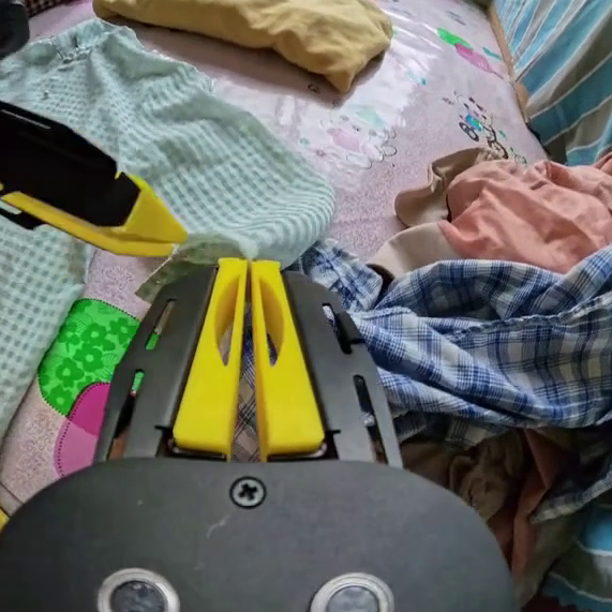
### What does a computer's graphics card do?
It processes and renders images for output to a display.

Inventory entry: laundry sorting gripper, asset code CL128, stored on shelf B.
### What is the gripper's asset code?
CL128

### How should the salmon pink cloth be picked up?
Pinch a raised fold and lift it slowly so it doesn't drag other fabrics along.

### How far off is the spot at (x=205, y=184) from whoever took this picture? A rough figure will do.
The spot at (x=205, y=184) sits about 14 inches away.

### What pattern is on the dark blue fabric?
It has a plaid pattern with white lines.

### Which is nearer in depth, the cyan checkered long sleeve at (x=152, y=131) or the bed at (x=411, y=88)?
The closer one is the cyan checkered long sleeve.

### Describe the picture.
A gripper with yellow fingers is held over a pink patterned surface scattered with clothes and fabrics, with another yellow-tipped gripper at the left.

